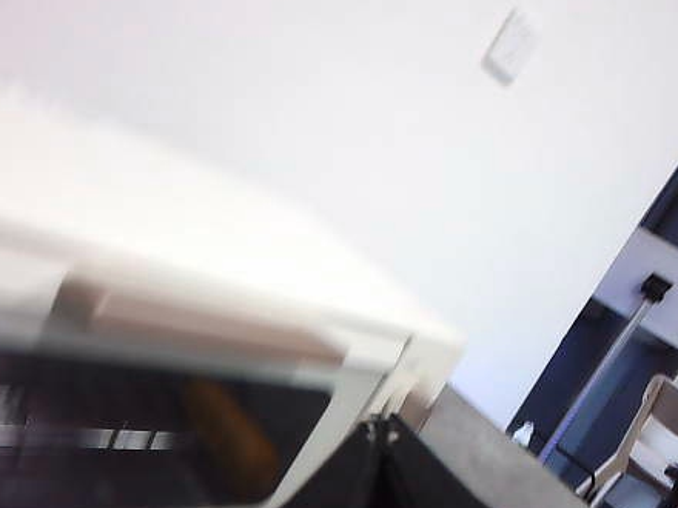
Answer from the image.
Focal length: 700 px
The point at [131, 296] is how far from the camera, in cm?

27.4

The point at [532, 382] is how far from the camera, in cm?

150.8

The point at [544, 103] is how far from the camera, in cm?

111.5

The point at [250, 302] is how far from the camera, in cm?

31.5

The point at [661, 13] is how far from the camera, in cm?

118.3

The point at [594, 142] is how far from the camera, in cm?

124.5

